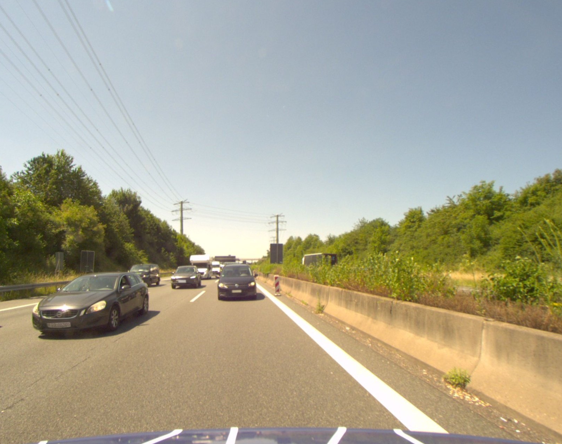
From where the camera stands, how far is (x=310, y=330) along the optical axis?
7838 millimetres

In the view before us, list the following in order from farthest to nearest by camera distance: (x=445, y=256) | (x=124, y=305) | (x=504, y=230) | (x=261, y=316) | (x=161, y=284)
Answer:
(x=445, y=256), (x=504, y=230), (x=161, y=284), (x=261, y=316), (x=124, y=305)

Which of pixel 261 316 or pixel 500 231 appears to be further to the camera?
pixel 500 231

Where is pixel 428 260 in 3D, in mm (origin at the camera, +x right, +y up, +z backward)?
(18111, -5148, -43029)

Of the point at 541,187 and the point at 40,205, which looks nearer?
the point at 40,205

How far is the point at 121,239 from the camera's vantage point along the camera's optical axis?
46930 millimetres

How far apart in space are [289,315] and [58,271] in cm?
2540

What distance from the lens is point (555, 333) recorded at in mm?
3449

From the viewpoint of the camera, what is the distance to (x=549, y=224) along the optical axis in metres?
29.1

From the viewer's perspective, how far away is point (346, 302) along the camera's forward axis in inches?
318

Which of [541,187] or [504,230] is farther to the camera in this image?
[541,187]

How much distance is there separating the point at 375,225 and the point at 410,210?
1484 centimetres

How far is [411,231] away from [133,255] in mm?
43986

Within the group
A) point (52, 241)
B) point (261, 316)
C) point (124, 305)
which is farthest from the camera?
point (52, 241)

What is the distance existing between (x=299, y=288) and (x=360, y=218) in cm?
6570

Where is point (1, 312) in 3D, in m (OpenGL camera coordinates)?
(-11.43, -3.59, -11.10)

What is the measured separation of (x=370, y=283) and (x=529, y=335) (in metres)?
4.01

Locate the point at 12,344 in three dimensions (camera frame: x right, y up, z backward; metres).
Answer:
(-6.08, -2.73, -6.09)

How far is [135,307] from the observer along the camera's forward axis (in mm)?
8693

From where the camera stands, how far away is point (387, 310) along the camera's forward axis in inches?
233

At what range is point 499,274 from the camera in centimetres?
3250

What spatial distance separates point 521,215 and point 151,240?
2568 inches

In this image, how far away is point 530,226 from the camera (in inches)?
1198
